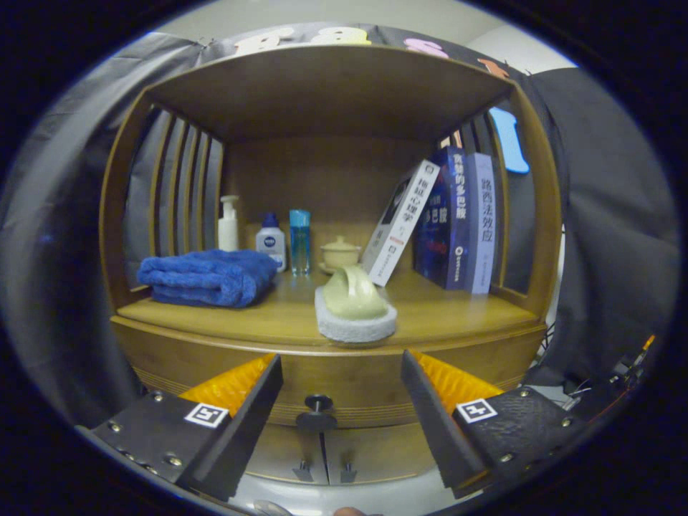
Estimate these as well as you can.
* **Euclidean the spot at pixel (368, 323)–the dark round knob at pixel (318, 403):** 4 in
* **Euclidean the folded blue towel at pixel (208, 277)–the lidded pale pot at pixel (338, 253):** 10 in
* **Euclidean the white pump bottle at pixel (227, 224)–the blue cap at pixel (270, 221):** 4 in
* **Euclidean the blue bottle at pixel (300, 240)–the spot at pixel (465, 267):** 12 in
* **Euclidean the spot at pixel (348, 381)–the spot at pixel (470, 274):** 10 in
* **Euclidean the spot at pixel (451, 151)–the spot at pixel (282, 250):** 16 in
